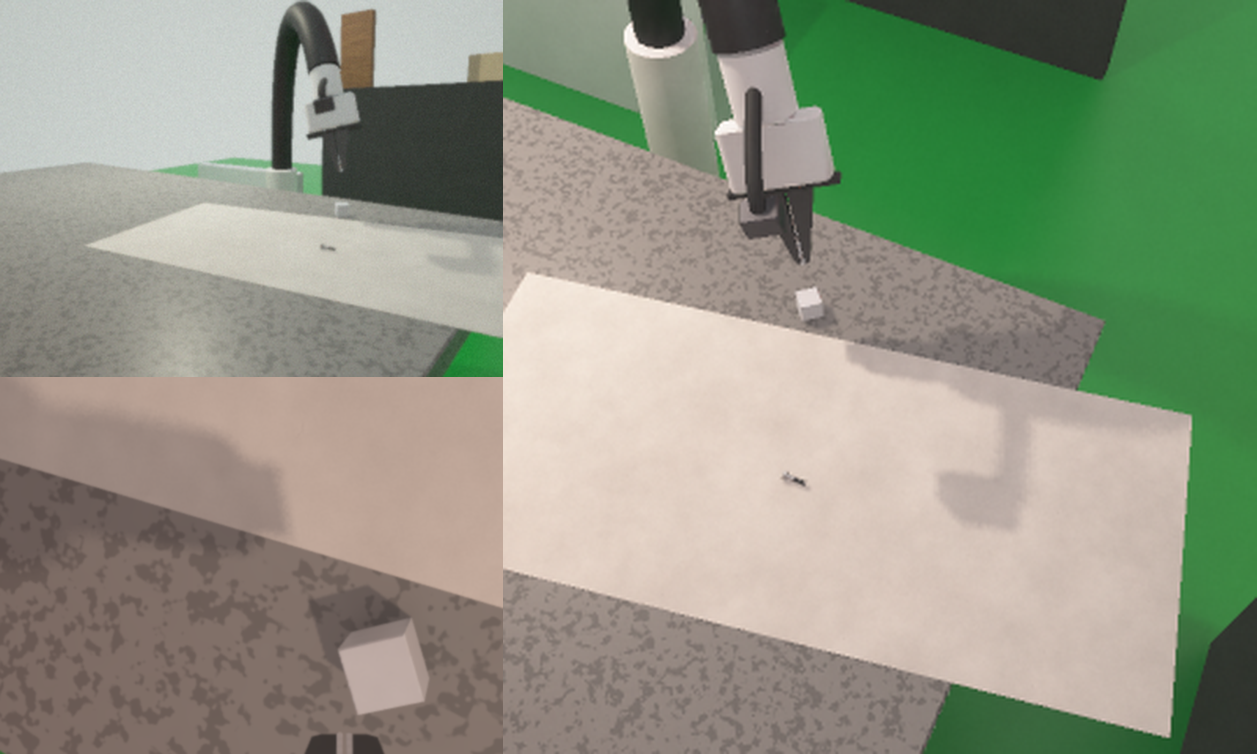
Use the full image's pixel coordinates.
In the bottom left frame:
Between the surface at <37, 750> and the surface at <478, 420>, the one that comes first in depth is the surface at <478, 420>.
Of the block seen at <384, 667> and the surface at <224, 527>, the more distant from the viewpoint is the surface at <224, 527>.
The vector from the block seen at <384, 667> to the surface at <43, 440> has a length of 156 mm.
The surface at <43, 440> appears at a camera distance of 228 mm.
